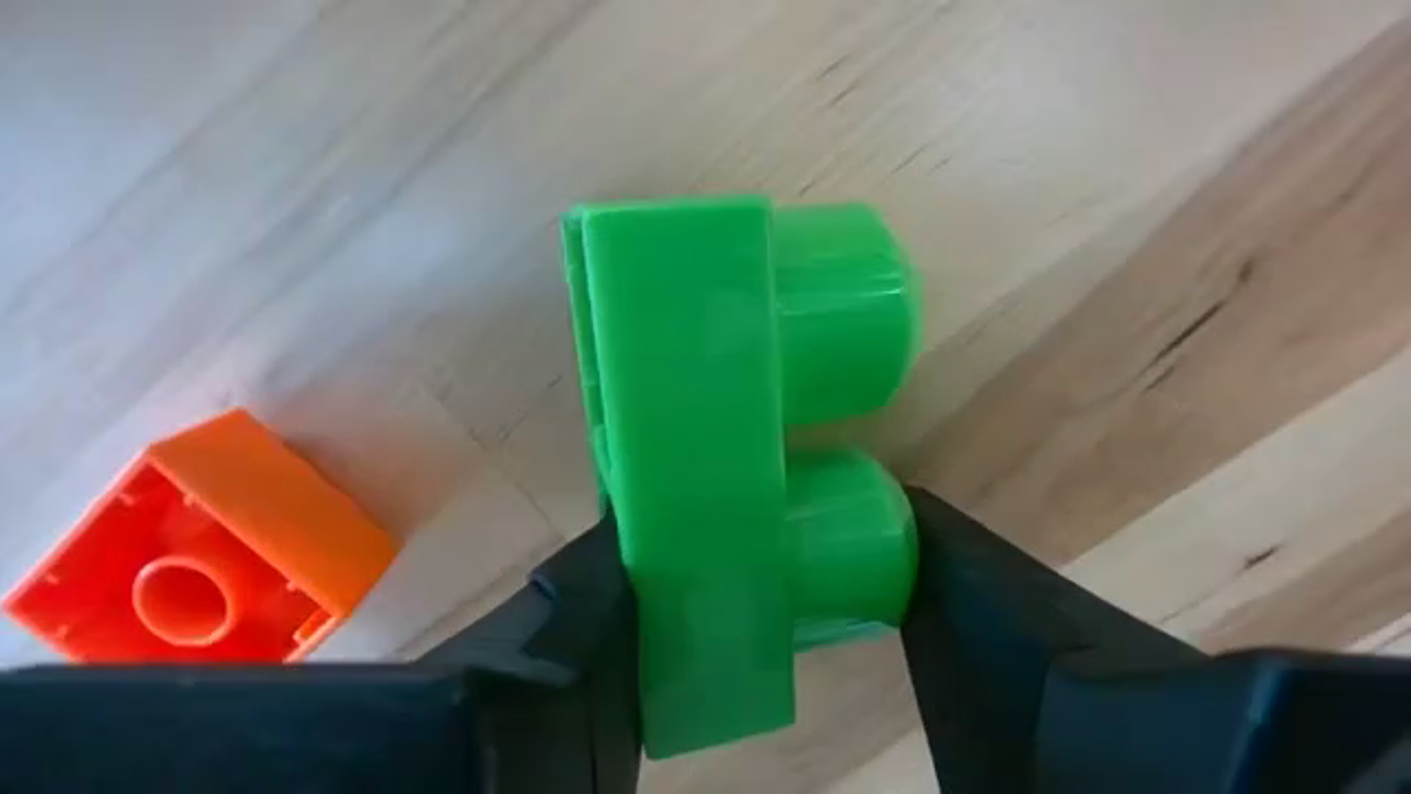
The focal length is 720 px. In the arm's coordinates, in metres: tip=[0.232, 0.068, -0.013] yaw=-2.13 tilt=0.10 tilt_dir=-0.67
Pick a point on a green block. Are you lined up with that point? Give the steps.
Green block: at (717, 466)
Going straight down, the gripper lands at: (776, 528)
Gap right in the image ~ -0.010 m
Gap up in the image ~ 0.020 m
Image right, in the arm's axes = (cos(yaw), sin(yaw)) = (cos(-2.13), sin(-2.13)) = (-0.531, -0.848)
Image up, in the arm's axes = (-sin(yaw), cos(yaw)) = (0.848, -0.531)
Move = gap right * image right + gap up * image up = -0.010 * (-0.531, -0.848) + 0.020 * (0.848, -0.531) = (0.022, -0.002) m
Target = tip + move = (0.232, 0.068) + (0.022, -0.002) = (0.254, 0.066) m
Distance to move = sqrt(0.022**2 + (-0.002)**2) = 0.022 m
Lined up (within 0.02 m)? 0.022 >= 0.02, so no
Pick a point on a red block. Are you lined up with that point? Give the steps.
Red block: at (188, 554)
Going straight down, the gripper lands at: (776, 528)
Gap right in the image ~ -0.078 m
Gap up in the image ~ 0.004 m
Image right, in the arm's axes = (cos(yaw), sin(yaw)) = (cos(-2.13), sin(-2.13)) = (-0.531, -0.848)
Image up, in the arm's axes = (-sin(yaw), cos(yaw)) = (0.848, -0.531)
Move = gap right * image right + gap up * image up = -0.078 * (-0.531, -0.848) + 0.004 * (0.848, -0.531) = (0.045, 0.064) m
Target = tip + move = (0.232, 0.068) + (0.045, 0.064) = (0.277, 0.132) m
Distance to move = sqrt(0.045**2 + 0.064**2) = 0.078 m
Lined up (within 0.02 m)? 0.078 >= 0.02, so no
